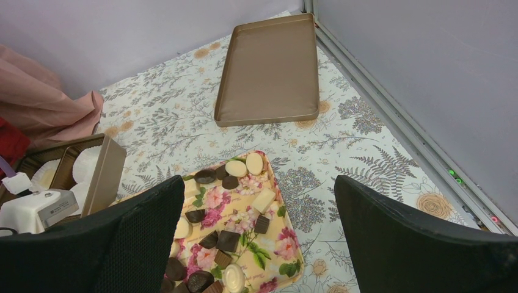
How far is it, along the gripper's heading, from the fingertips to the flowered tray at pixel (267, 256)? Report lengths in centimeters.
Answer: 3.9 cm
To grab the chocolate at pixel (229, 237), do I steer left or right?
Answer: left
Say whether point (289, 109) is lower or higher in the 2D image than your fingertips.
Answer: higher
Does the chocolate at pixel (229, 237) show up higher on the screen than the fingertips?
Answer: no
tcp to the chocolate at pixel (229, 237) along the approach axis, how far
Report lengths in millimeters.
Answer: 61 mm
